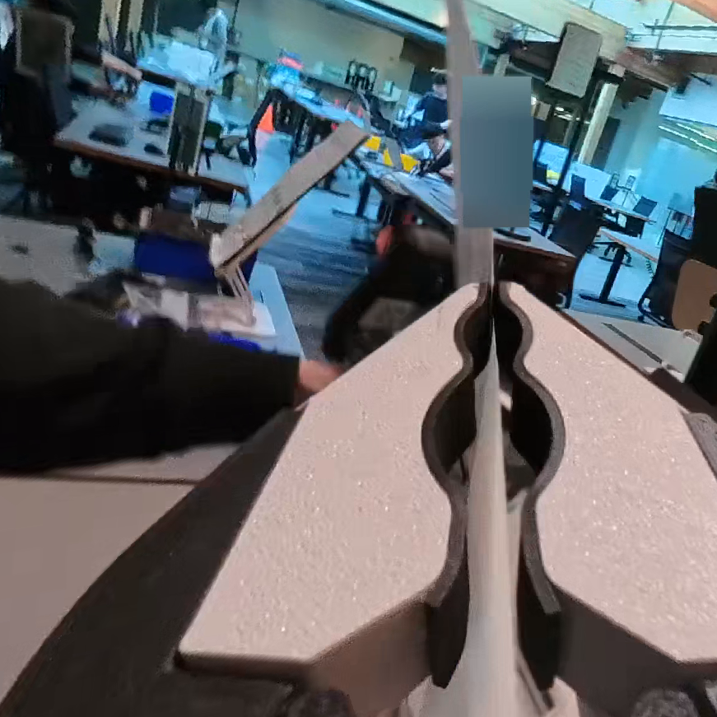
[request] Compare the depth of the surface at <118, 396> and the surface at <315, 435>. Which is farther?
Options: the surface at <118, 396> | the surface at <315, 435>
[reply] the surface at <118, 396>
[request] the camera and the surface at <77, 633> more than 40 mm apart?
Options: Yes | No
[reply] Yes
[request] How far is the surface at <206, 572> from where the picture was taken?
Options: 77 mm | 154 mm
[reply] 77 mm
[request] If you measured straight from the surface at <315, 435> to the surface at <77, 633> with a ruler, what would you get?
Options: 35 mm | 24 mm
[reply] 35 mm
